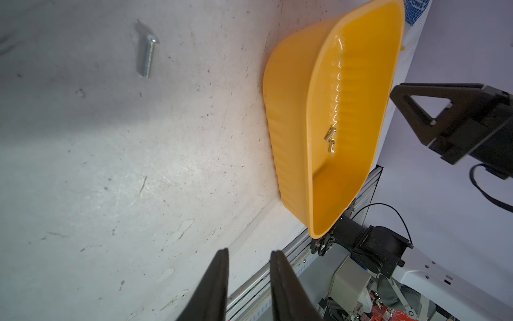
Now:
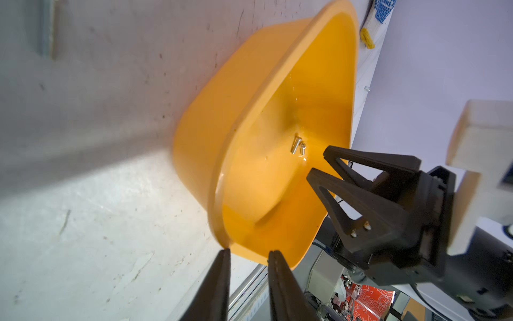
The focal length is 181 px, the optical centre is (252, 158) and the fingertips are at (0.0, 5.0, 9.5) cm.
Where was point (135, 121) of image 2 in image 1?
[189, 118]
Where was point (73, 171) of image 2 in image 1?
[150, 150]
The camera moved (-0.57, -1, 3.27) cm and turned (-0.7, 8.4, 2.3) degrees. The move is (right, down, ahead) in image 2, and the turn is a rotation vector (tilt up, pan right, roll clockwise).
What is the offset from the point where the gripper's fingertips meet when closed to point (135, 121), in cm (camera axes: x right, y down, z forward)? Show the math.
Same point in image 1: (189, 118)
Lens distortion: small
With the camera's turn undone = (189, 118) rotated by (0.7, -8.4, -2.3) degrees = (155, 116)
Disparity in x = 155 − 135 = 20 px
Pixels from centre = 155 − 252 = -97 px
Depth = (focal length × move right − pixels from centre × move ahead) ÷ disparity = (181 × (-0.57) − (-97) × 3.27) ÷ 20 = (-103.17 − (-317.19)) ÷ 20 = 214.02 ÷ 20 = 10.7 cm
Right of the camera ≈ -6.9 cm
Down from the camera ≈ -2.0 cm
From the fingertips = (right, down, depth) − fingertips = (-6.9, -2.0, 10.7) − (0.0, 5.0, 9.5) = (-6.9, -7.0, 1.2) cm
Between the fingers? no
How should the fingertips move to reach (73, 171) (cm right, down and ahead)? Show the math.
Same point in image 1: (150, 150)
Lens distortion: small
With the camera's turn undone = (150, 150) rotated by (0.7, -8.4, -2.3) degrees = (111, 152)
Disparity in x = 111 − 73 = 38 px
Pixels from centre = 111 − 252 = -141 px
Depth = (focal length × move right − pixels from centre × move ahead) ÷ disparity = (181 × (-0.57) − (-141) × 3.27) ÷ 38 = (-103.17 − (-461.07)) ÷ 38 = 357.9 ÷ 38 = 9.4 cm
Right of the camera = (x − centre x) × depth ÷ focal length = (73 − 252) × 9.4 ÷ 181 = -9.3 cm
Down from the camera = (y − centre y) × depth ÷ focal length = (171 − 158) × 9.4 ÷ 181 = 0.7 cm
From the fingertips = (right, down, depth) − fingertips = (-9.3, 0.7, 9.4) − (0.0, 5.0, 9.5) = (-9.3, -4.3, -0.1) cm
Between the fingers? no
